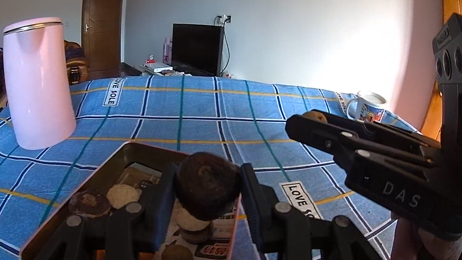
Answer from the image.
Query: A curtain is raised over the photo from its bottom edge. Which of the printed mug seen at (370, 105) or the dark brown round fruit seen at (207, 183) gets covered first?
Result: the dark brown round fruit
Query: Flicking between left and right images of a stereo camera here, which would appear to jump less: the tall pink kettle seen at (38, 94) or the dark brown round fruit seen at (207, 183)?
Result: the tall pink kettle
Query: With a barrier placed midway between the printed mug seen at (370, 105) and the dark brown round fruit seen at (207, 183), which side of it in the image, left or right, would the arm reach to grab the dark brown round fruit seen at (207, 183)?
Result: left
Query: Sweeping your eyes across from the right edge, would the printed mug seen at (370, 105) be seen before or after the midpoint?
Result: before
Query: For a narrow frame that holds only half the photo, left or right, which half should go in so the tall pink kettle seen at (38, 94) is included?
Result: left
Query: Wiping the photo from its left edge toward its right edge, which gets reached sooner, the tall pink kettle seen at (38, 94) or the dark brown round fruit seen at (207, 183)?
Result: the tall pink kettle
